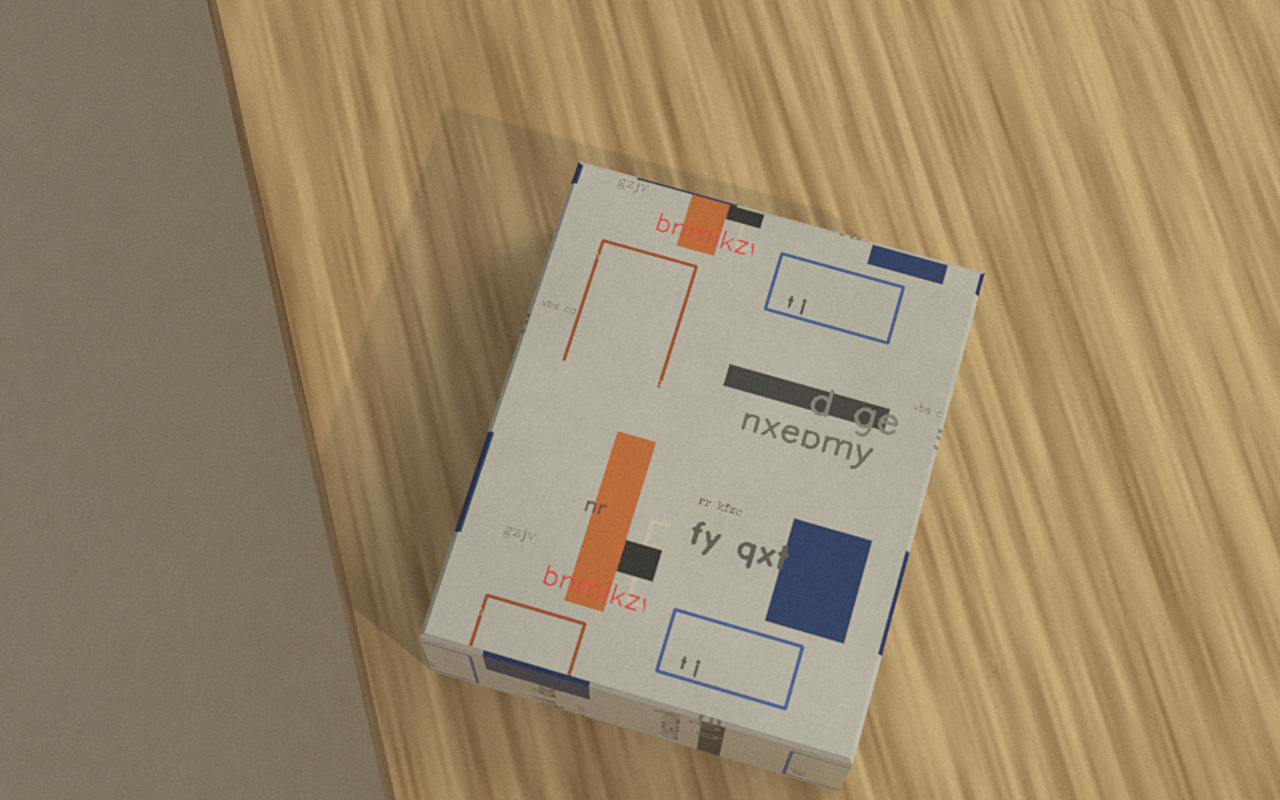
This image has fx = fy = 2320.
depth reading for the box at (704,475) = 15.7 in
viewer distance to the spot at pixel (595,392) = 15.9 in
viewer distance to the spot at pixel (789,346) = 16.0 in
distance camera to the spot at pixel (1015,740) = 16.3 in
